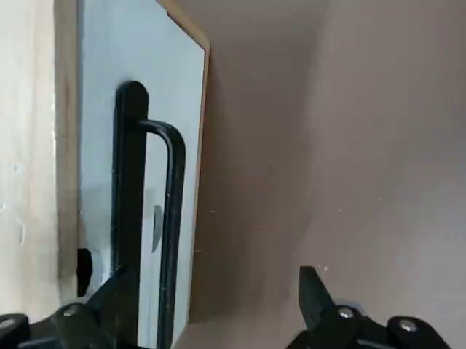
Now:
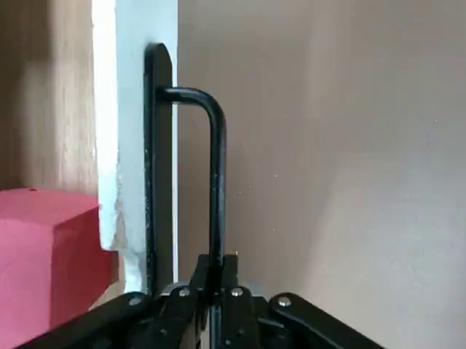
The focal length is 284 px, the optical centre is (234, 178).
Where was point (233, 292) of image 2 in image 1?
on the gripper
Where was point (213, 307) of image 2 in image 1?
moved
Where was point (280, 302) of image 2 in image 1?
on the gripper
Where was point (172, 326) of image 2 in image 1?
on the gripper
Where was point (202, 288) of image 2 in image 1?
on the gripper
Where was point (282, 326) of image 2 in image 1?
on the gripper
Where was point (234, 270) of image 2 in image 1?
on the gripper
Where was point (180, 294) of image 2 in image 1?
on the gripper
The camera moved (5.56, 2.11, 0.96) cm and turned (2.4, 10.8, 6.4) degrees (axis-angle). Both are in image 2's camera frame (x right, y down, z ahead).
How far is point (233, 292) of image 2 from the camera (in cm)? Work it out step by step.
Same point in image 1: it moves with the camera, so can't triangulate
Depth ≈ 10.9 cm
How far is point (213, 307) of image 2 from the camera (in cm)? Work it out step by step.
Same point in image 1: it moved, so can't triangulate
Depth ≈ 13.2 cm
